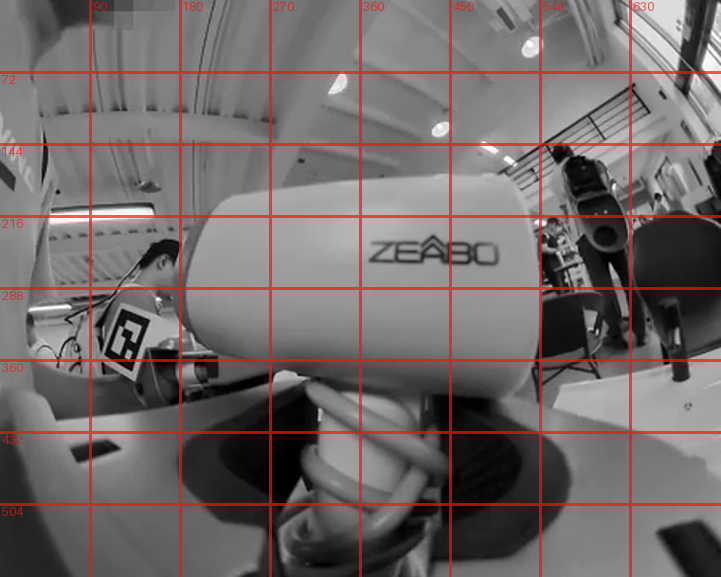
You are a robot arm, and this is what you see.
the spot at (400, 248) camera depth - 0.06 m
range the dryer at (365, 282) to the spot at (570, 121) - 6.87 m
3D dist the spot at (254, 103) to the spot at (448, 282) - 2.18 m
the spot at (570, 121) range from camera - 3.51 m
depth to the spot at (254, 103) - 1.49 m
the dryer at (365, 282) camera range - 0.06 m
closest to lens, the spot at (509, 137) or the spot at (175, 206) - the spot at (175, 206)
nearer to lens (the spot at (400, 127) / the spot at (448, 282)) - the spot at (448, 282)
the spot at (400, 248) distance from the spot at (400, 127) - 7.31 m
